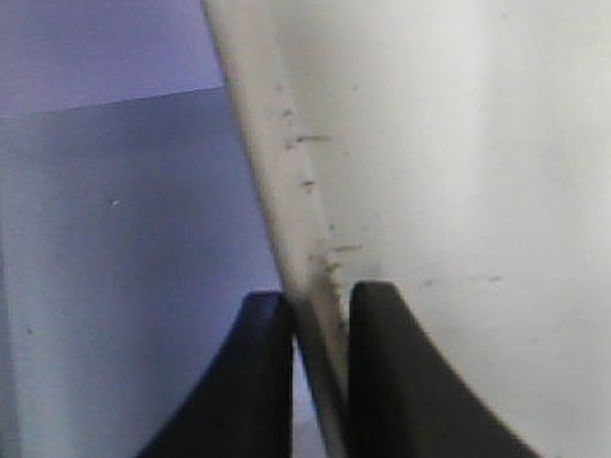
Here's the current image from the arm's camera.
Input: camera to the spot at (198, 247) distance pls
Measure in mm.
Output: 983 mm
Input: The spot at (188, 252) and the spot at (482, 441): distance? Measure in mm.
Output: 914 mm
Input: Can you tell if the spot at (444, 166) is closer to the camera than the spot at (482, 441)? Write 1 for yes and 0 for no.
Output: 0
